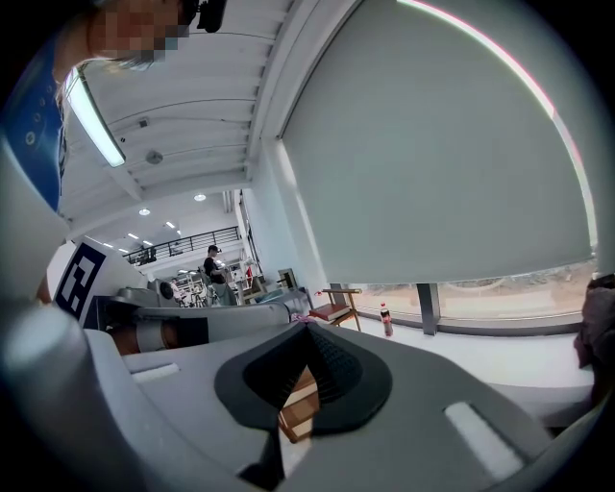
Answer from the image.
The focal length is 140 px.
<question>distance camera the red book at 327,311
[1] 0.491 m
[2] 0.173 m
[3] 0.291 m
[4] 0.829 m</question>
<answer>[4] 0.829 m</answer>
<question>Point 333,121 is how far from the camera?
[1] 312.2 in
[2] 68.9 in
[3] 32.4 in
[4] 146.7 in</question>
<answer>[3] 32.4 in</answer>
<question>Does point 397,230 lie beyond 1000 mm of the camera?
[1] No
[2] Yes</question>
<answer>[1] No</answer>
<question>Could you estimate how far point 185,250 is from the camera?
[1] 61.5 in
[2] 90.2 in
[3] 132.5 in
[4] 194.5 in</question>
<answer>[3] 132.5 in</answer>
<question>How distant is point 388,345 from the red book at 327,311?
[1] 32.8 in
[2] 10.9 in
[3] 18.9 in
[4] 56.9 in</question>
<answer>[1] 32.8 in</answer>
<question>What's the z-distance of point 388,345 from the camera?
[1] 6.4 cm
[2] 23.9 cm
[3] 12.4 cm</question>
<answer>[1] 6.4 cm</answer>
